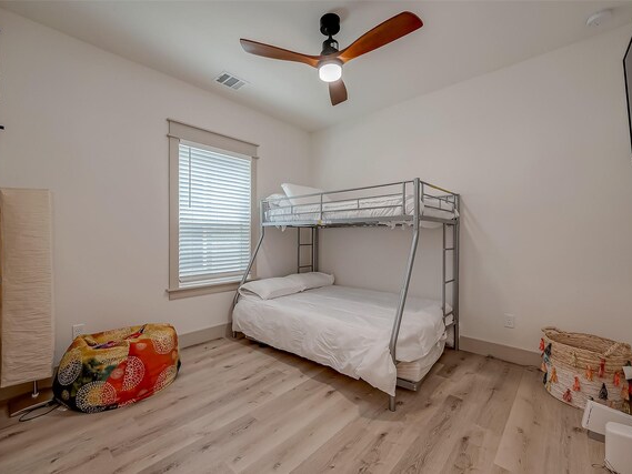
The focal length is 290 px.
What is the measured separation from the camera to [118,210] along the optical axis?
96.9 inches

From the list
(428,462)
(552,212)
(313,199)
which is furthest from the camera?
(313,199)

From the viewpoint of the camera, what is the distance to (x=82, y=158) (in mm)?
2276

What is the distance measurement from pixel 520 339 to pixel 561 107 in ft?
6.45

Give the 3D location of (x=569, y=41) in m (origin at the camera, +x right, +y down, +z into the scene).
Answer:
(1.97, -1.53, 2.35)

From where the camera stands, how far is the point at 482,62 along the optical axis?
2.62 m

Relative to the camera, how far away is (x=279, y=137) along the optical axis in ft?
12.5

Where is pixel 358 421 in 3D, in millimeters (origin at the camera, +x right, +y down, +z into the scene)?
(259, 1148, 1833)

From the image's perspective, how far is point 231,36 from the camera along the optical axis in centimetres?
222

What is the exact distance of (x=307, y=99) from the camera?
10.7 feet

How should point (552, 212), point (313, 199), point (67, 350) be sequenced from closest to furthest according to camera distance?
point (67, 350) < point (552, 212) < point (313, 199)

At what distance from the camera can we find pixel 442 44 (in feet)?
7.78

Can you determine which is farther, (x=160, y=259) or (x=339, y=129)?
(x=339, y=129)

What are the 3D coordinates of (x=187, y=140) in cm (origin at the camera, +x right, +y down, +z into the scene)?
(-129, -96, 288)

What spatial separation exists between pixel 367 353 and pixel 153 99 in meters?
2.85

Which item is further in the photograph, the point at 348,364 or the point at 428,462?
the point at 348,364

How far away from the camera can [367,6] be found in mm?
1951

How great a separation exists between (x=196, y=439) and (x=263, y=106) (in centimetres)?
320

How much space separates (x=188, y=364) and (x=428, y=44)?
10.9 ft

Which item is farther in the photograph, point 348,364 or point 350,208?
point 350,208

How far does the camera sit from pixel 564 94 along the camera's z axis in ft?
7.92

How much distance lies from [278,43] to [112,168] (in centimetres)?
171

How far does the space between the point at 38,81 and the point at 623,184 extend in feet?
14.2
